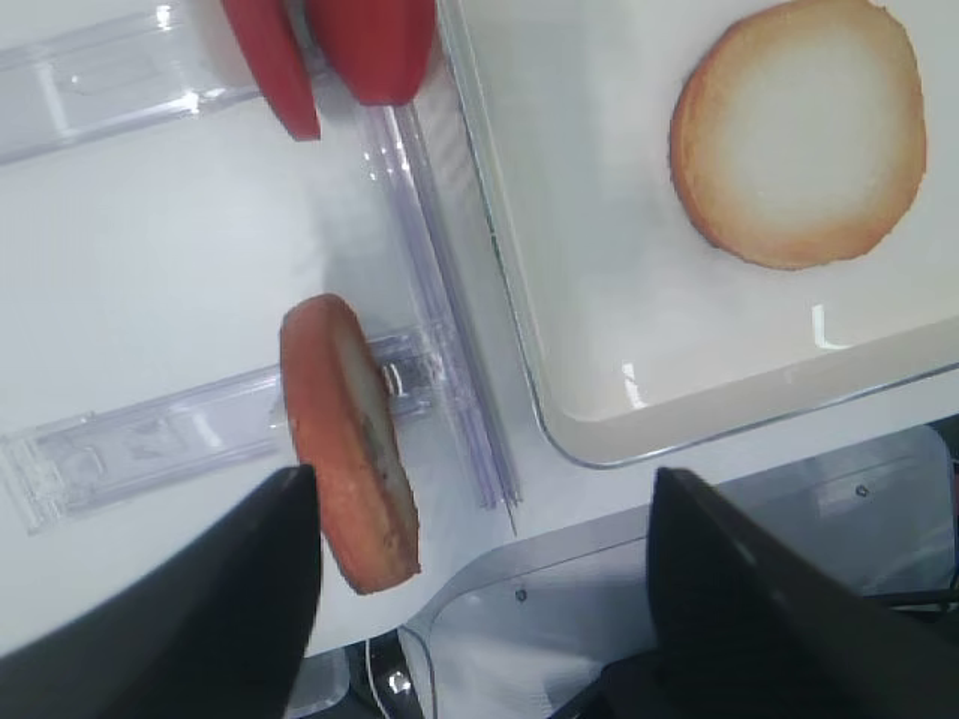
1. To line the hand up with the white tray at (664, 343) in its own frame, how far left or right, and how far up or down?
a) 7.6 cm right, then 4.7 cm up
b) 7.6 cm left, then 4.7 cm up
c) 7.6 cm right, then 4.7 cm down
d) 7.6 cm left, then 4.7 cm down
c) 7.6 cm right, then 4.7 cm down
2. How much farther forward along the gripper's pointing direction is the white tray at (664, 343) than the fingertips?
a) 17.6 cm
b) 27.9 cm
a) 17.6 cm
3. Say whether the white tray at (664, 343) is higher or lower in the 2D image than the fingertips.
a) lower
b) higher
b) higher
